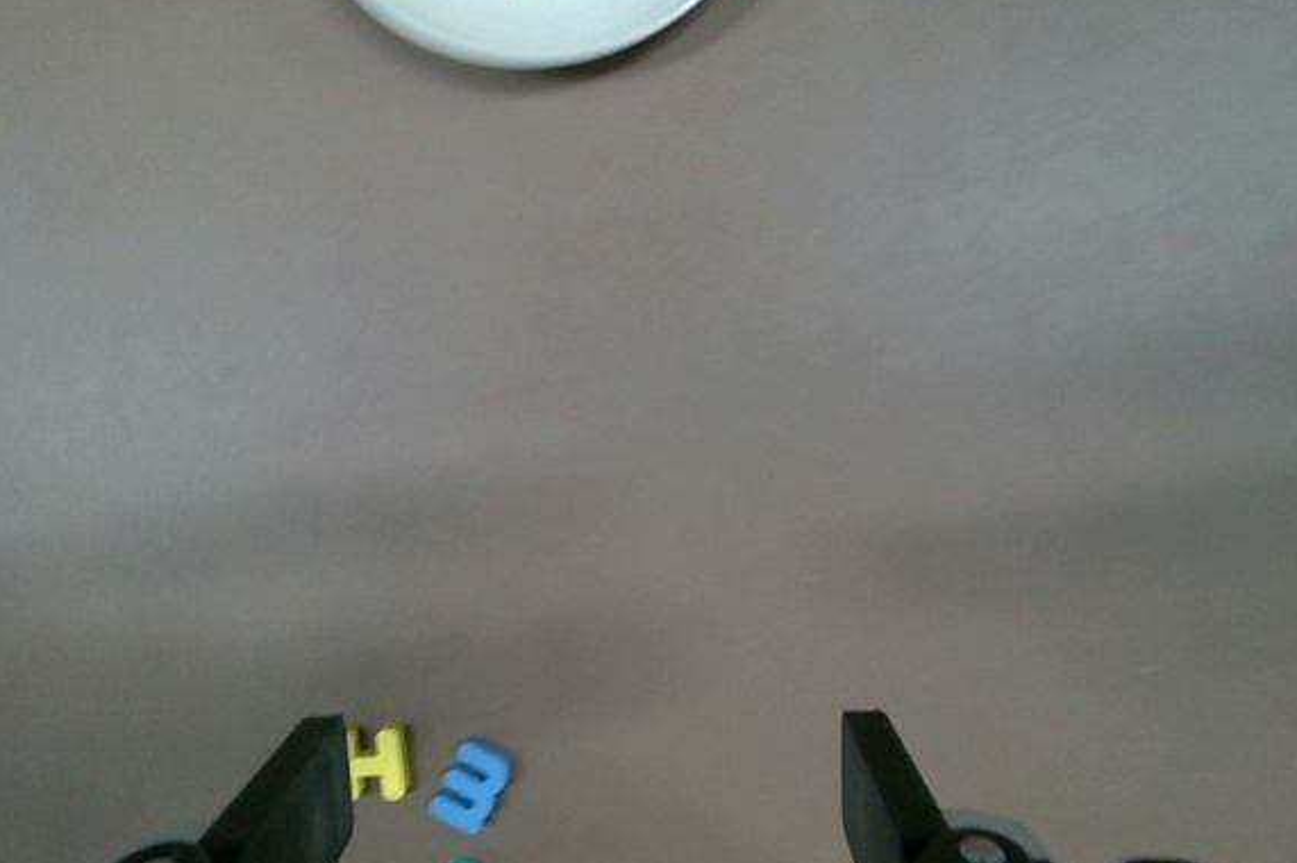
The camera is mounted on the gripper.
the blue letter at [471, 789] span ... 4.0 cm
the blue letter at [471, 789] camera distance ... 37.6 cm
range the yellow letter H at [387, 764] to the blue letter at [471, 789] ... 3.8 cm
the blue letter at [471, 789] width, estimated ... 2.4 cm
